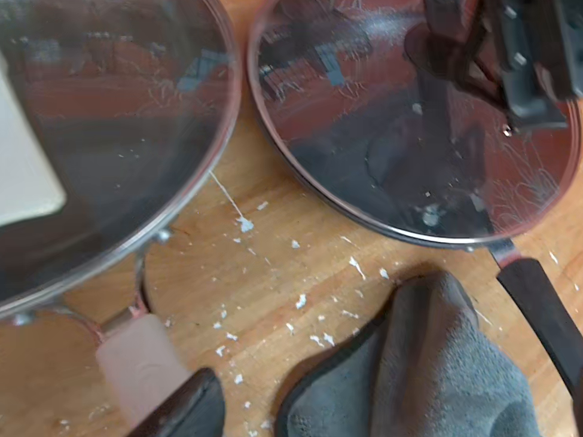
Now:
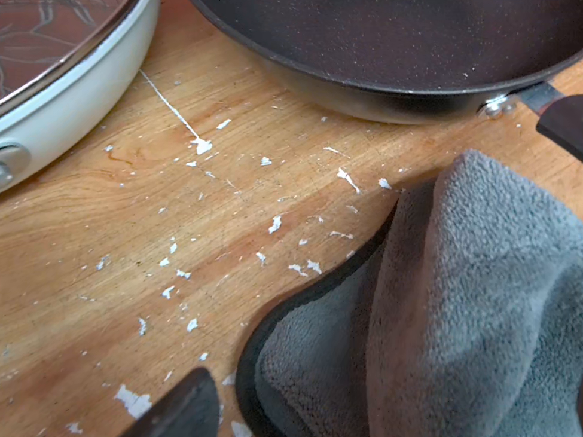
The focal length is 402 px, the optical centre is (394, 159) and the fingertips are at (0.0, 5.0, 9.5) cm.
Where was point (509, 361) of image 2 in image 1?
out of view
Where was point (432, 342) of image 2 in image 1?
out of view
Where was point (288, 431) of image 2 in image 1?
out of view
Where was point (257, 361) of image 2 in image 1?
[289, 414]
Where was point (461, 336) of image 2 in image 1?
out of view
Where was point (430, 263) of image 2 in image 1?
[430, 383]
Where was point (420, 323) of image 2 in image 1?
[419, 420]
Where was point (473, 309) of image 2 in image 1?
[457, 425]
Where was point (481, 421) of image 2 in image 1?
out of view
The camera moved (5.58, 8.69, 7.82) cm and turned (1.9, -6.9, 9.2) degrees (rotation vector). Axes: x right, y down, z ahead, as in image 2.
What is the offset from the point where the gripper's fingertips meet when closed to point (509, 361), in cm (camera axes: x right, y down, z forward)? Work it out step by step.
In image 1: out of view, so can't triangulate
Depth ~ 12.8 cm
Right of the camera ~ 3.7 cm
Down from the camera ~ 6.0 cm
Offset = (right, down, depth) - fingertips = (3.7, 6.0, 12.8) - (0.0, 5.0, 9.5) = (3.7, 1.0, 3.3) cm
Would the fingertips close on that exact spot? no
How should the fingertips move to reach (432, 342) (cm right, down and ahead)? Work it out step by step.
In image 1: out of view, so can't triangulate
Depth ~ 12.8 cm
Right of the camera ~ 1.2 cm
Down from the camera ~ 5.5 cm
Offset = (right, down, depth) - fingertips = (1.2, 5.5, 12.8) - (0.0, 5.0, 9.5) = (1.2, 0.5, 3.3) cm
Would the fingertips close on that exact spot? no
